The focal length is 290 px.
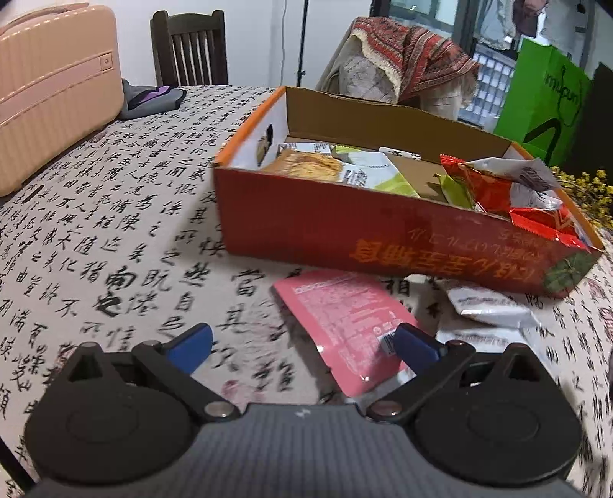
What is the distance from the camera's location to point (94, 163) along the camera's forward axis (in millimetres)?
295

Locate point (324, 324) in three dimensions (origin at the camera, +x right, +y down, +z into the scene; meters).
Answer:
(0.012, 0.040, 0.164)

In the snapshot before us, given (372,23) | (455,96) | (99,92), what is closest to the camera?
(99,92)

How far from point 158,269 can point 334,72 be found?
1106 millimetres

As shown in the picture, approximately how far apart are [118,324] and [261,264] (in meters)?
0.107

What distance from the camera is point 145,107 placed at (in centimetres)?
41.7

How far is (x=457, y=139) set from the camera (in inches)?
12.63

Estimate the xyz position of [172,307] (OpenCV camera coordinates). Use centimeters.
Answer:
(-8.3, 3.3, 16.7)

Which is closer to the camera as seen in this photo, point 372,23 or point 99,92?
point 99,92

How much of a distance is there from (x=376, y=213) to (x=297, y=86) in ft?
5.526

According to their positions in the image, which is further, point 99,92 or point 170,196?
point 99,92

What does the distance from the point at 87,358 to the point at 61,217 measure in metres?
0.239

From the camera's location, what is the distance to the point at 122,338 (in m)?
0.146

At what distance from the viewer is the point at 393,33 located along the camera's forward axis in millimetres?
833

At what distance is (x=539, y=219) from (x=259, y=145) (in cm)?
23.1

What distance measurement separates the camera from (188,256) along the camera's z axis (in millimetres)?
198

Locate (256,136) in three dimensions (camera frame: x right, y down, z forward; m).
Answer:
(-0.040, -0.099, 0.223)

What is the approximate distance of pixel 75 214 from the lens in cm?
22.1

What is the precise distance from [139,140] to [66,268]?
252 mm

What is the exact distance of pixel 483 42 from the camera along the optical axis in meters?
1.587

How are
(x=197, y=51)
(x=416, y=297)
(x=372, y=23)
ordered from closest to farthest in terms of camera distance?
(x=416, y=297) < (x=197, y=51) < (x=372, y=23)

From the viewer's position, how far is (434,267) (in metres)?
0.186
